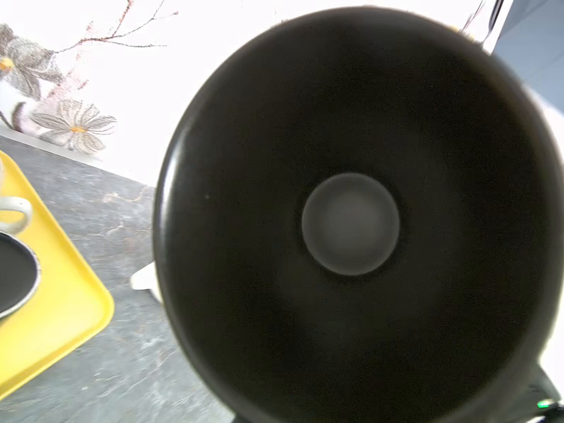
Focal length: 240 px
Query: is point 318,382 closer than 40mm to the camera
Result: Nope.
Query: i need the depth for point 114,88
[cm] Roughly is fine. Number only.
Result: 42
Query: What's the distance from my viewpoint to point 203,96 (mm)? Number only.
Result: 63
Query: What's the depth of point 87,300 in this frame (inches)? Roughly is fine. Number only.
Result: 13
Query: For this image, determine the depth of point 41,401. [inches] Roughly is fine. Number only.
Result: 10
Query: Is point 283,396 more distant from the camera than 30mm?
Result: Yep.
